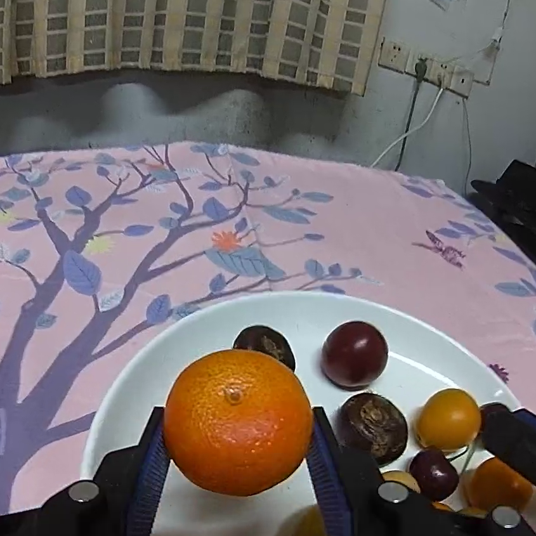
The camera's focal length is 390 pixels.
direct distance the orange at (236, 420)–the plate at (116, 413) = 95 mm
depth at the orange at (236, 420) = 94 mm
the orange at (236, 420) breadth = 41 mm
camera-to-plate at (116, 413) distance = 170 mm
